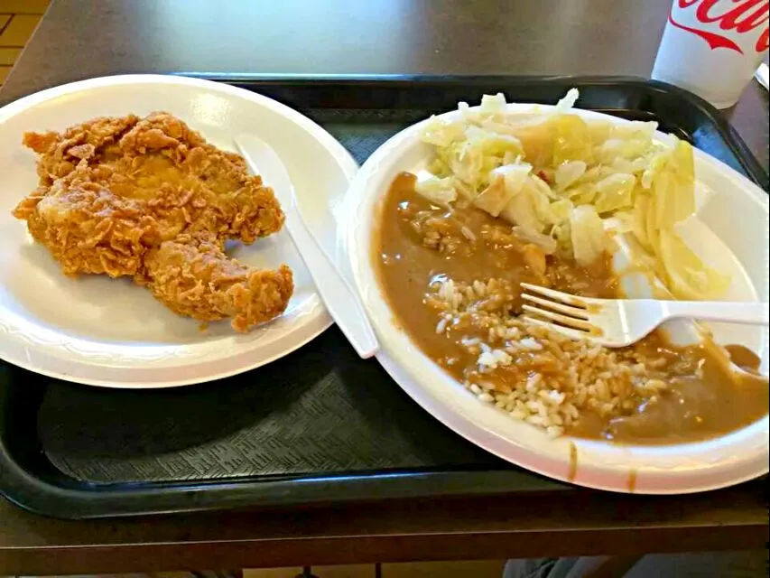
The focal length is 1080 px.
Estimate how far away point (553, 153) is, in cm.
67.9
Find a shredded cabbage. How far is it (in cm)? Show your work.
Pixel: (571, 183)
Edges: (425, 129), (723, 275)
Apparent size = sqrt((723 - 425)^2 + (275 - 129)^2) = 332 px
Physical size: about 20.2 cm
Depth = focal length * physical size / apparent size = 1080 * 20.2 / 332 = 65.7 cm
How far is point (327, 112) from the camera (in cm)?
76.7
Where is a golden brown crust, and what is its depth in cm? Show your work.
Pixel: (154, 213)
Edges: (24, 143), (292, 286)
Apparent size = sqrt((292 - 24)^2 + (286 - 143)^2) = 304 px
Physical size: about 17.9 cm
Depth = focal length * physical size / apparent size = 1080 * 17.9 / 304 = 63.6 cm
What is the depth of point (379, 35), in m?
0.870
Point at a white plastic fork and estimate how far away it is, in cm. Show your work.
Pixel: (627, 315)
Edges: (526, 315), (766, 315)
Apparent size = 766 - 526 = 240 px
Physical size: about 12.9 cm
Depth = focal length * physical size / apparent size = 1080 * 12.9 / 240 = 58.0 cm
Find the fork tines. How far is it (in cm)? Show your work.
Pixel: (556, 310)
Edges: (522, 295), (594, 328)
Apparent size = sqrt((594 - 522)^2 + (328 - 295)^2) = 79 px
Physical size: about 4.3 cm
Depth = focal length * physical size / apparent size = 1080 * 4.3 / 79 = 58.8 cm
